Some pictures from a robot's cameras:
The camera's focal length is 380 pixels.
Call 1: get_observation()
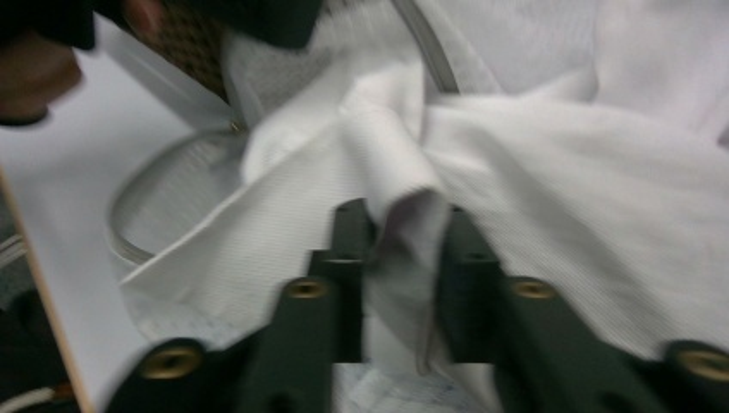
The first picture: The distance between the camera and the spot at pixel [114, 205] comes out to 20.1 cm.
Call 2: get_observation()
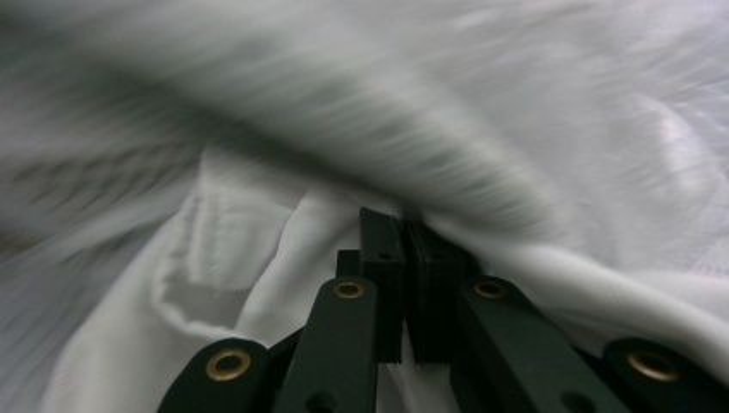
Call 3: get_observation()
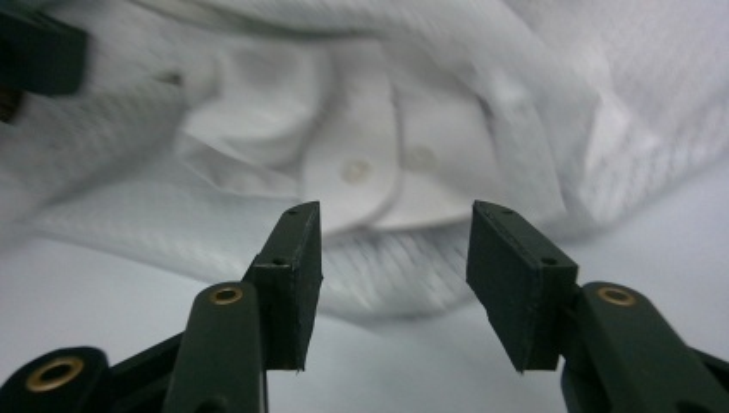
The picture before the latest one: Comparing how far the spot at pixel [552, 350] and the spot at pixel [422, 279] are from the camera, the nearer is the spot at pixel [552, 350].
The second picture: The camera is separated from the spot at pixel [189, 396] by 4.9 cm.
